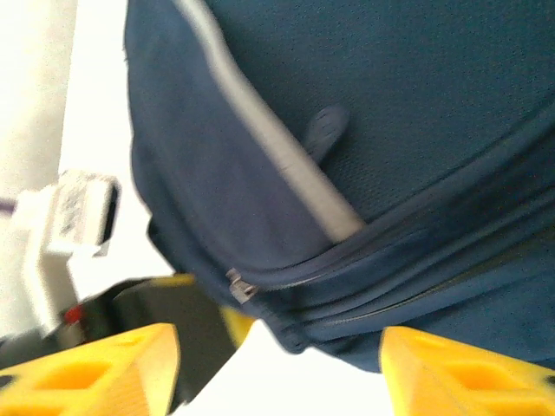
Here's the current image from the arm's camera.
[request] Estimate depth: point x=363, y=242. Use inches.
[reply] 4.3 in
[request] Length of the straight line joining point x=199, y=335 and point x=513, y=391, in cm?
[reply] 11.8 cm
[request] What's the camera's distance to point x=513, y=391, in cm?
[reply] 5.9 cm
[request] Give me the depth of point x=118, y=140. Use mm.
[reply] 401 mm
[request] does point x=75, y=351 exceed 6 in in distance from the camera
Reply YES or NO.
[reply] NO
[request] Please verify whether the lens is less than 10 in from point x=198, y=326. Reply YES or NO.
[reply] YES
